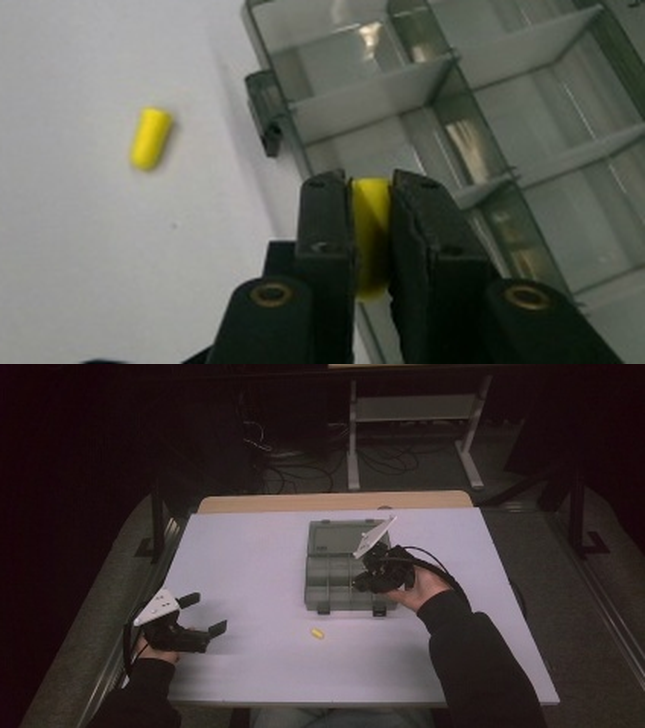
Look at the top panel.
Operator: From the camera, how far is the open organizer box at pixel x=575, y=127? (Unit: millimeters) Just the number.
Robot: 224
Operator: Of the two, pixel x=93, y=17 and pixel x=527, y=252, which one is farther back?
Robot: pixel x=93, y=17
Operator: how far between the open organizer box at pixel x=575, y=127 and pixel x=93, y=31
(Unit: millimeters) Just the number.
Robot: 218
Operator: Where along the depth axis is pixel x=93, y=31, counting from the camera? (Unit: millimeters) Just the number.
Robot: 232
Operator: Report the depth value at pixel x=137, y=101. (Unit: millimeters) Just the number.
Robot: 223
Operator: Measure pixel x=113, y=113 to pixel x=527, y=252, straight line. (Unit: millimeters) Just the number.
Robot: 175
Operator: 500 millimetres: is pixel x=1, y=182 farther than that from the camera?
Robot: No
